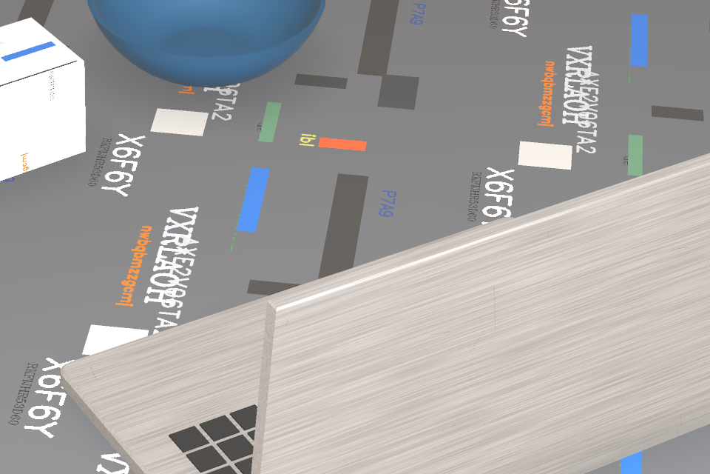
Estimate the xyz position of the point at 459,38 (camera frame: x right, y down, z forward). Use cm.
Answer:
(7.2, -13.7, 178.3)

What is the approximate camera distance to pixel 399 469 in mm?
1308

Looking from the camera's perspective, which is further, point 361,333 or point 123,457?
point 123,457

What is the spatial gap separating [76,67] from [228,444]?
0.319 m

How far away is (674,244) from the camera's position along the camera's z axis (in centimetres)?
132.2

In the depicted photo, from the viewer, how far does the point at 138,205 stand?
1.600 meters

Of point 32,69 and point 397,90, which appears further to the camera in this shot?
point 397,90

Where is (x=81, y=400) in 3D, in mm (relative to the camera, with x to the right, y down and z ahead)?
(-150, 90, 1427)

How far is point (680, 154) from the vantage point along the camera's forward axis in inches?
65.91

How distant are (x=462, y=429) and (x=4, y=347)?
30.2cm

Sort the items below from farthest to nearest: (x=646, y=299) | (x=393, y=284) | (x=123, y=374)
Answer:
(x=123, y=374) → (x=646, y=299) → (x=393, y=284)

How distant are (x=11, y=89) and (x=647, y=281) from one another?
1.490 feet

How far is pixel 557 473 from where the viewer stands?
4.560ft

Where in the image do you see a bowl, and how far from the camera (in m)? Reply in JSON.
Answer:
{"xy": [207, 36], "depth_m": 1.762}

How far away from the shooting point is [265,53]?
5.469 ft

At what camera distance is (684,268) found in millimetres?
1340

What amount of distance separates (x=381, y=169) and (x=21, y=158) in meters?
0.227

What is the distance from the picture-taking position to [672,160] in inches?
65.67
